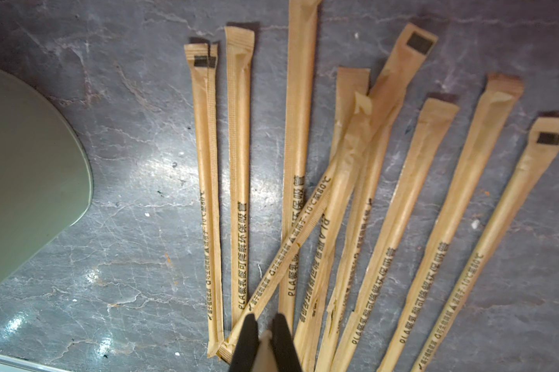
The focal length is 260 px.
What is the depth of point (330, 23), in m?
0.118
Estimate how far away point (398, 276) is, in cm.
17.7
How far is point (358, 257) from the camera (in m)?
0.174
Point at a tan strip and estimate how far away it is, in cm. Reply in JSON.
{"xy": [239, 37], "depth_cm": 12.2}
